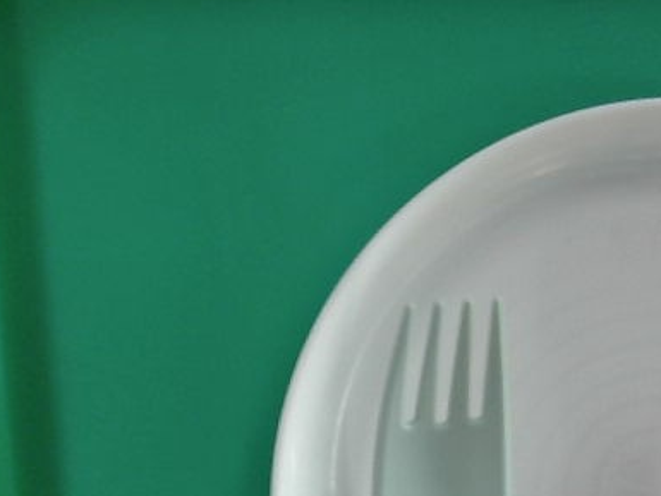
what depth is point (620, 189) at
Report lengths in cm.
18.7 cm
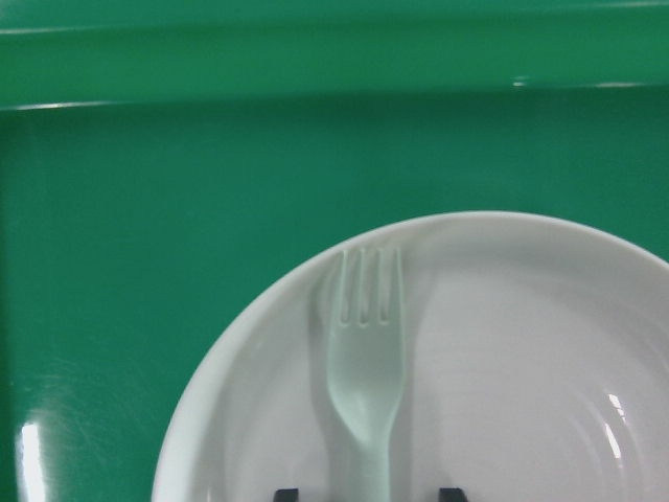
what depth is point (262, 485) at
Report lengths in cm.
15.2 cm
